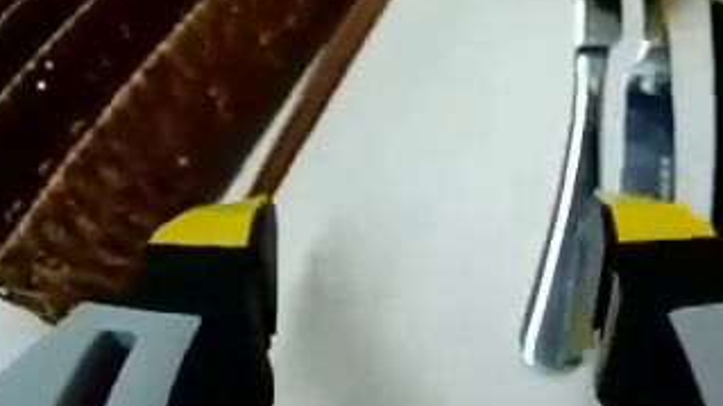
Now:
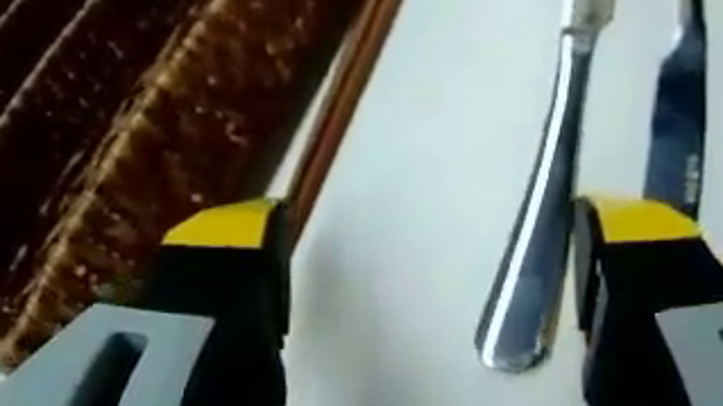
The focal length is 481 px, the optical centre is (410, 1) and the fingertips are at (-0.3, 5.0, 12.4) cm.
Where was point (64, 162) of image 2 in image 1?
[69, 126]
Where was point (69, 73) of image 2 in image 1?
[81, 44]
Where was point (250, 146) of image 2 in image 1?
[234, 120]
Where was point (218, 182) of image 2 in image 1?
[203, 147]
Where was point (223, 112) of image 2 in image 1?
[215, 90]
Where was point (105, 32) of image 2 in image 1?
[117, 15]
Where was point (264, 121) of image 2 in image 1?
[249, 100]
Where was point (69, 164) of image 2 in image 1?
[73, 128]
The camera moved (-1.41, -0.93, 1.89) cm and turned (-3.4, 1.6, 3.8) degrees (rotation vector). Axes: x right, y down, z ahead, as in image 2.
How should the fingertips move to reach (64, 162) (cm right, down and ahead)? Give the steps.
In image 1: (69, 126)
Lens distortion: too large to triangulate
Depth by eye ≈ 15.6 cm
Right of the camera ≈ -14.6 cm
Down from the camera ≈ 6.8 cm
From the fingertips = (right, down, depth) - fingertips = (-14.6, 6.8, 15.6) - (-0.3, 5.0, 12.4) = (-14.3, 1.8, 3.2) cm
Between the fingers? no
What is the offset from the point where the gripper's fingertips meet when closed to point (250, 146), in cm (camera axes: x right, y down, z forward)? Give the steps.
In image 1: (234, 120)
Lens distortion: significant, but it mostly cancels in the depth
Without the rotation = (234, 120) rotated by (3.4, -1.6, -3.8) degrees = (228, 103)
Shift in y = 103 - 146 = -43 px
Pixels from centre = 103 - 1 = 102 px
Depth = (focal length * move down - pixels from centre * move ahead) / shift = (481 * (-0.93) - 102 * 1.89) / (-43) = (-447.33 - 192.78) / (-43) = -640.11 / (-43) = 14.9 cm
Right of the camera ≈ -5.3 cm
Down from the camera ≈ 4.8 cm
From the fingertips = (right, down, depth) - fingertips = (-5.3, 4.8, 14.9) - (-0.3, 5.0, 12.4) = (-5.0, -0.2, 2.5) cm
Between the fingers? no
